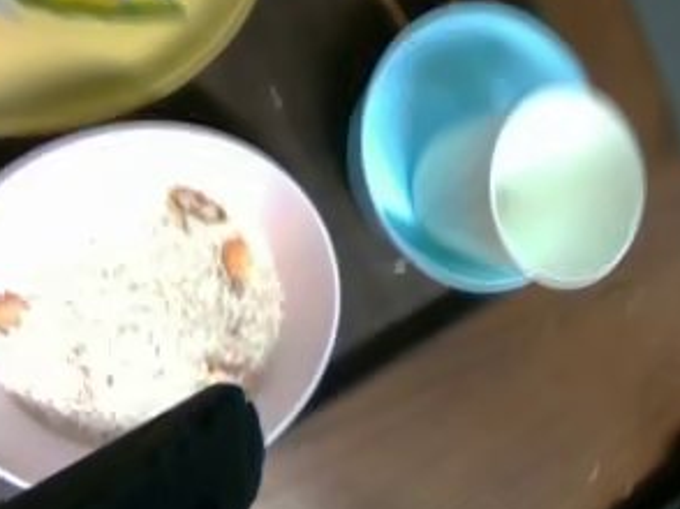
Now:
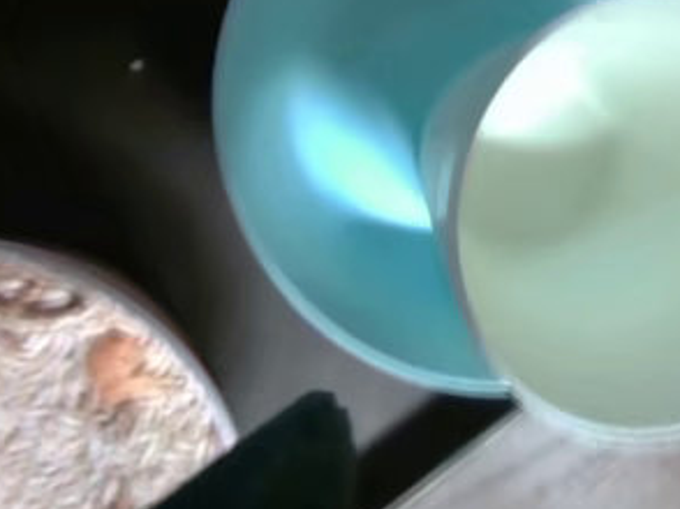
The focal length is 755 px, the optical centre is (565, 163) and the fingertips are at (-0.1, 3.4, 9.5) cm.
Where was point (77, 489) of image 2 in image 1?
[215, 317]
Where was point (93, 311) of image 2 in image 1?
[229, 225]
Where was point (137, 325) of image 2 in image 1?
[251, 239]
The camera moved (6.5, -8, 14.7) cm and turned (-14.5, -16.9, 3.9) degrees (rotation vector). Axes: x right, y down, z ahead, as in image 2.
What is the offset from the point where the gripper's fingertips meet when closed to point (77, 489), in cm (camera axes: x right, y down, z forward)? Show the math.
Match in image 1: (215, 317)
Lens distortion: small
Corrected for the turn = (215, 317) rotated by (14.5, 16.9, -3.9) degrees = (468, 132)
Shift in x = 468 - 77 = 391 px
Pixels from centre = 468 - 565 = -97 px
Depth = (focal length * move right - pixels from centre * move ahead) / shift = (755 * 6.5 - (-97) * 14.7) / 391 = (4907.5 - (-1425.9)) / 391 = 6333.4 / 391 = 16.2 cm
Right of the camera: about -10.6 cm
Down from the camera: about 7.1 cm
From the fingertips = (right, down, depth) - fingertips = (-10.6, 7.1, 16.2) - (-0.1, 3.4, 9.5) = (-10.5, 3.7, 6.7) cm
Is that point where the fingertips would close? no
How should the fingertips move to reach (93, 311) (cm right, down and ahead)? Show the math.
Match in image 1: (229, 225)
Lens distortion: small
Corrected for the turn = (229, 225) rotated by (14.5, 16.9, -3.9) degrees = (469, 48)
Shift in x = 469 - 93 = 376 px
Pixels from centre = 469 - 565 = -96 px
Depth = (focal length * move right - pixels from centre * move ahead) / shift = (755 * 6.5 - (-96) * 14.7) / 376 = (4907.5 - (-1411.2)) / 376 = 6318.7 / 376 = 16.8 cm
Right of the camera = (x - centre x) * depth / focal length = (93 - 565) * 16.8 / 755 = -10.5 cm
Down from the camera = (y - centre y) * depth / focal length = (311 - 163) * 16.8 / 755 = 3.3 cm
From the fingertips = (right, down, depth) - fingertips = (-10.5, 3.3, 16.8) - (-0.1, 3.4, 9.5) = (-10.4, -0.1, 7.3) cm
Is that point where the fingertips would close? no
